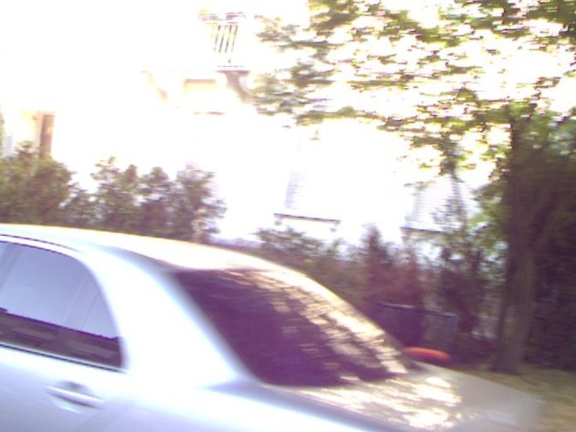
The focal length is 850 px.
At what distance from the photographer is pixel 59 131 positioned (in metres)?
20.4

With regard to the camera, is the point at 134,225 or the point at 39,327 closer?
the point at 39,327

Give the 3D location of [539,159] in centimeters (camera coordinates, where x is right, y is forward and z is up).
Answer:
(285, 1004, 61)

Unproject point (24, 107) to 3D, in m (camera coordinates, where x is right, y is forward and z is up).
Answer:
(-6.75, 21.16, 2.67)

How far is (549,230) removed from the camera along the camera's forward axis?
10.5 meters

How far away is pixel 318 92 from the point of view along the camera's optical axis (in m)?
9.91

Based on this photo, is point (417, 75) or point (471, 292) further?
point (471, 292)

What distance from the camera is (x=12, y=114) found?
2134 centimetres

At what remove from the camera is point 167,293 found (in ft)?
10.7

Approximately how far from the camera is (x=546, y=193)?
10.0m

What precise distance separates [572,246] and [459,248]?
165 centimetres

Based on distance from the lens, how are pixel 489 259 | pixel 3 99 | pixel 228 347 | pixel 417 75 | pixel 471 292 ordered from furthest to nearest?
pixel 3 99
pixel 489 259
pixel 471 292
pixel 417 75
pixel 228 347

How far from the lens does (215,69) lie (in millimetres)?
17069

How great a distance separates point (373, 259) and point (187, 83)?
32.2ft

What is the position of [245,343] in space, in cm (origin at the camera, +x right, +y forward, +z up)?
(-17, 326, -47)

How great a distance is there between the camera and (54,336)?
3.54m

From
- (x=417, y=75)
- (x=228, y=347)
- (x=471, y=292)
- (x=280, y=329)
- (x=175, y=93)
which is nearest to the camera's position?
(x=228, y=347)

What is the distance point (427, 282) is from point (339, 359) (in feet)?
28.9

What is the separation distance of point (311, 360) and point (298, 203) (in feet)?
46.1

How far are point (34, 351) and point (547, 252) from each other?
828 centimetres

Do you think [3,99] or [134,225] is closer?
[134,225]

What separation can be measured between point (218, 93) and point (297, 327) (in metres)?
15.1

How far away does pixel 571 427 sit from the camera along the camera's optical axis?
26.1 feet
